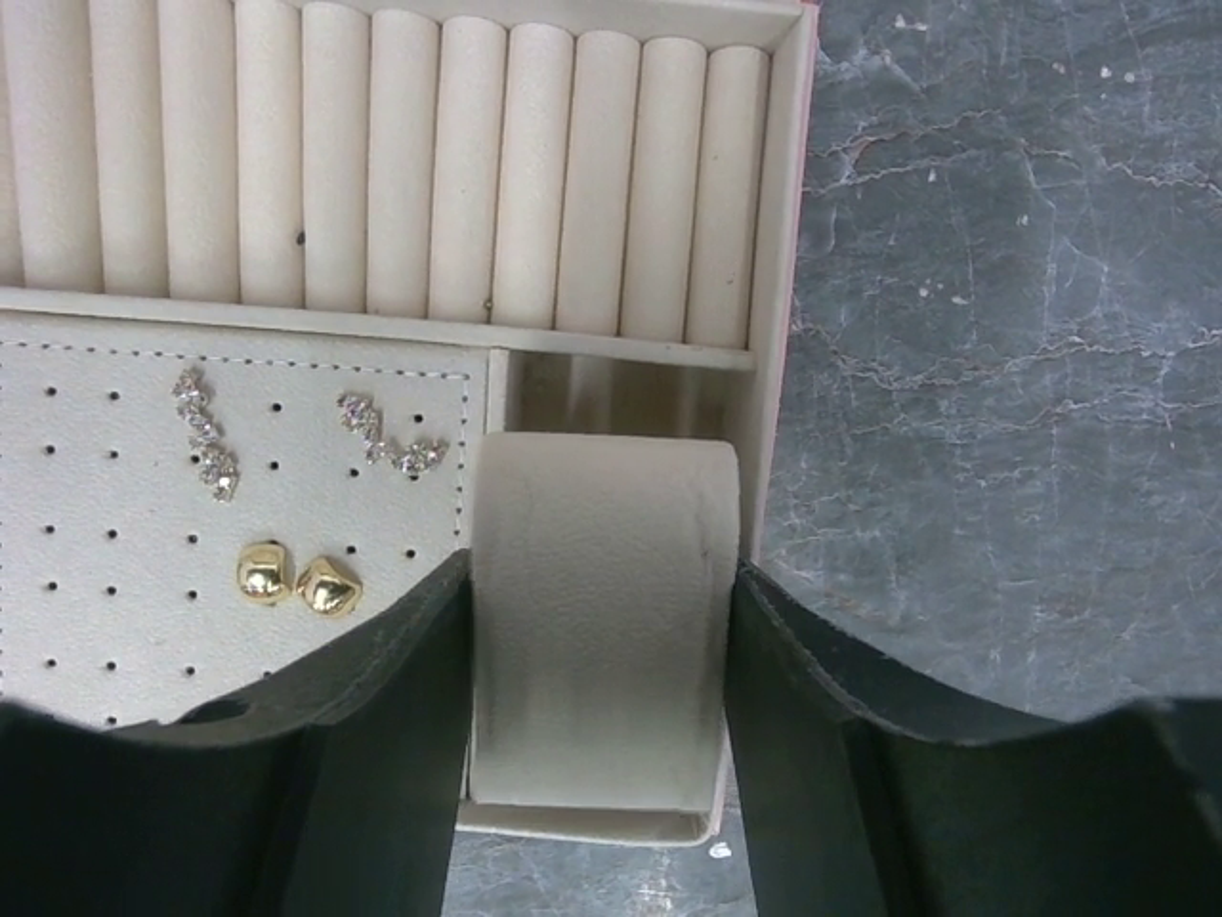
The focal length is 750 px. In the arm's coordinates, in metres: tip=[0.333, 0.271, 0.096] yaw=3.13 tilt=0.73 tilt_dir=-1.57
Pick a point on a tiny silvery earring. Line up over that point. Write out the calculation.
Tiny silvery earring: pixel (218, 469)
Where the gripper would land: (598, 564)
Offset right in the image ≈ -0.077 m
Offset up in the image ≈ 0.019 m
Image right, in the arm's axes = (cos(yaw), sin(yaw)) = (cos(3.13), sin(3.13)) = (-1.000, 0.012)
Image up, in the arm's axes = (-sin(yaw), cos(yaw)) = (-0.012, -1.000)
Move = offset right · image right + offset up · image up = -0.077 · (-1.000, 0.012) + 0.019 · (-0.012, -1.000) = (0.077, -0.020) m
Goal = tip + move = (0.333, 0.271) + (0.077, -0.020) = (0.410, 0.251) m
Length of the move = √(0.077² + (-0.020)²) = 0.080 m
Lined up before the move (within 0.02 m)? 0.080 ≥ 0.02, so no
